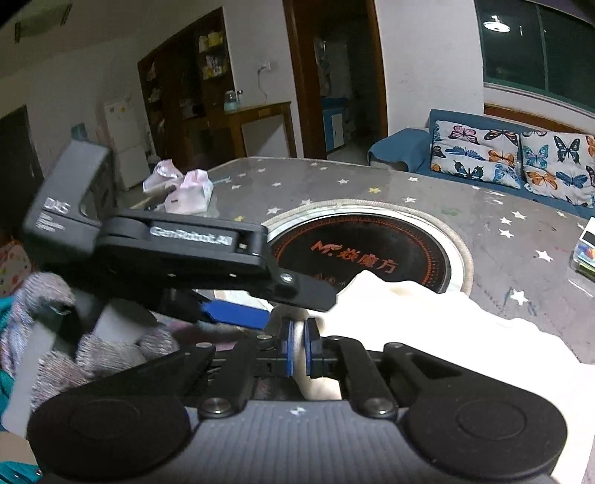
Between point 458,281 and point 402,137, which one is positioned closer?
point 458,281

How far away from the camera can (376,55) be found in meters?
1.67

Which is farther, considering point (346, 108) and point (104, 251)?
point (346, 108)

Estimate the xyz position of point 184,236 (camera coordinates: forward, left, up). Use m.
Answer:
(0.106, 0.046, 0.009)

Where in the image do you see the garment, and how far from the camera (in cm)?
(428, 320), 20.5 cm

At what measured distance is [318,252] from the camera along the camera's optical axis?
13.93 inches

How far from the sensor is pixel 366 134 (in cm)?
361.1

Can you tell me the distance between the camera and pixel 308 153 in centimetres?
261.4

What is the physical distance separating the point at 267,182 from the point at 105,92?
4.42 metres

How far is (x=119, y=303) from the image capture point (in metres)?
0.13

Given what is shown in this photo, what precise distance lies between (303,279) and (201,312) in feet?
0.29

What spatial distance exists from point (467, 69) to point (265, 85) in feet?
6.21

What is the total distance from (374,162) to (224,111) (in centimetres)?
197.7

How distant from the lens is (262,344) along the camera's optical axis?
10.0 cm

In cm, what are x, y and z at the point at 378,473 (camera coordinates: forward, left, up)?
(3.6, -1.4, -3.8)

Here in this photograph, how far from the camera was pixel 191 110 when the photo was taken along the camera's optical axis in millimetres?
3492

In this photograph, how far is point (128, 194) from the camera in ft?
11.30

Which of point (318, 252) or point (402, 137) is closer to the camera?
point (318, 252)
